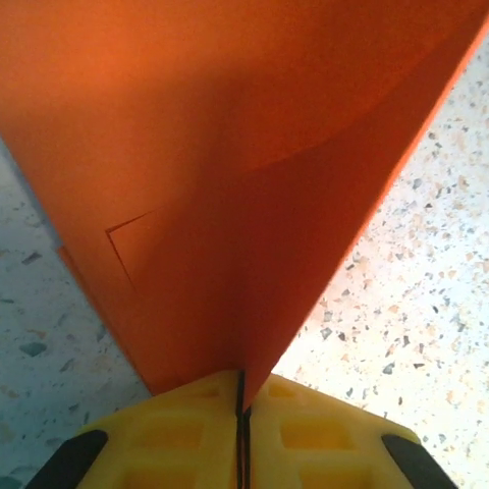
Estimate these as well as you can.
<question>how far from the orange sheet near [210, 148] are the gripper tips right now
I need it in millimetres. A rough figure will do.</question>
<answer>56 mm</answer>
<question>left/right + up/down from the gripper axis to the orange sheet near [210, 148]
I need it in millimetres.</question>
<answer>7 mm to the left / 53 mm up</answer>
